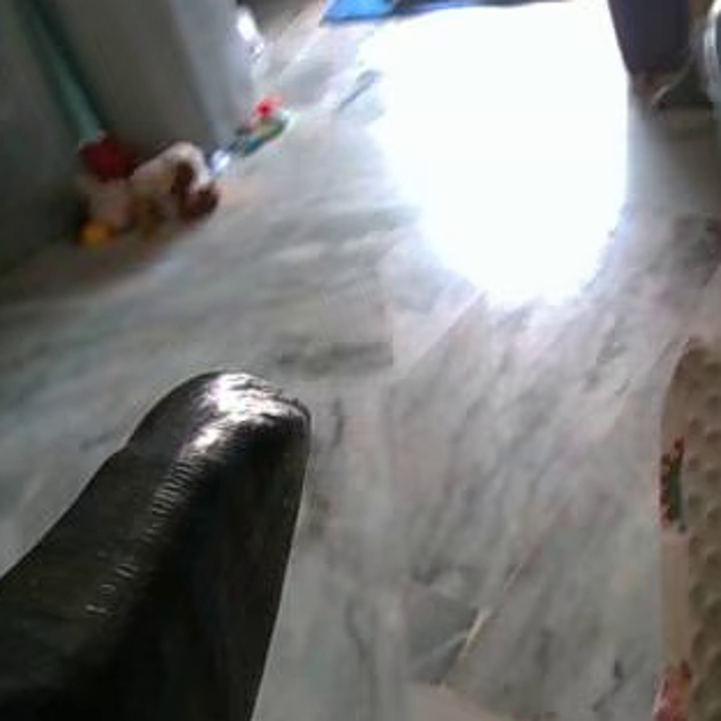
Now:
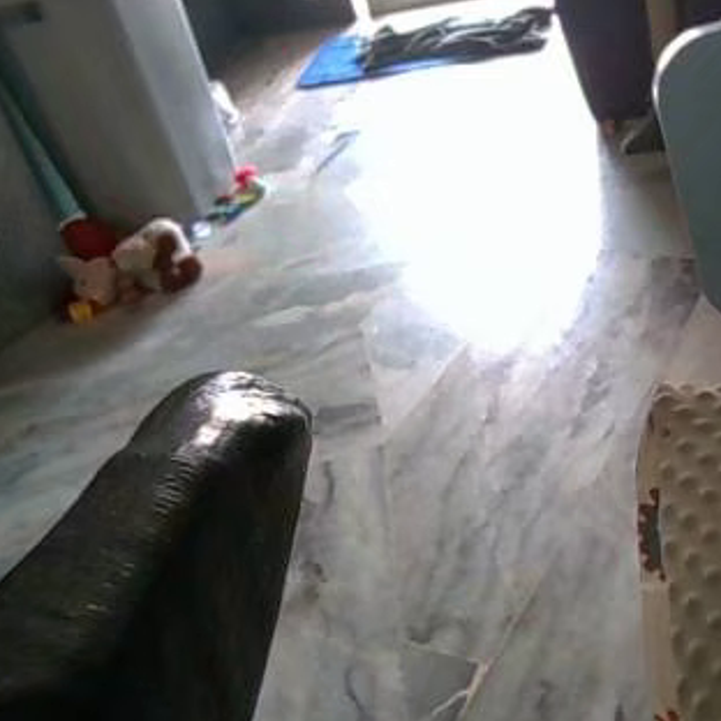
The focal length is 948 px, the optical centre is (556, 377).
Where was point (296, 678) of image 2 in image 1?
[297, 610]
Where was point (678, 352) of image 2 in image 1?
[698, 312]
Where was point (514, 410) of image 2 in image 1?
[528, 360]
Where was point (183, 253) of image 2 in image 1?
[202, 181]
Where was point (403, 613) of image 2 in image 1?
[407, 554]
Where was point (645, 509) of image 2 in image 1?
[669, 460]
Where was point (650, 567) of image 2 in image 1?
[671, 518]
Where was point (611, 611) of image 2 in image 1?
[615, 565]
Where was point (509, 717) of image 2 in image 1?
[508, 663]
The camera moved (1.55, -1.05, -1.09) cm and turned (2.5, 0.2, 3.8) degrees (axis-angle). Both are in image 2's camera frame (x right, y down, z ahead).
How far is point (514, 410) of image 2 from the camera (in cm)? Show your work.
Match in image 1: (528, 360)
Lens distortion: small
Corrected for the turn = (528, 360) rotated by (-2.5, -0.2, -3.8) degrees = (525, 403)
Parallax in x = 525 - 514 = 11 px
Pixels from centre = 525 - 556 = -31 px
Depth = (focal length * move right - pixels from centre * move ahead) / parallax = (948 * 1.55 - (-31) * (-1.09)) / 11 = (1469.4 - 33.79) / 11 = 1435.61 / 11 = 130.5 cm
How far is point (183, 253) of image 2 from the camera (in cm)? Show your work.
Match in image 1: (202, 181)
Lens distortion: small
Corrected for the turn = (202, 181) rotated by (-2.5, -0.2, -3.8) degrees = (190, 247)
Parallax in x = 190 - 183 = 7 px, too small to triangulate
Estimated depth ~ 176.5 cm
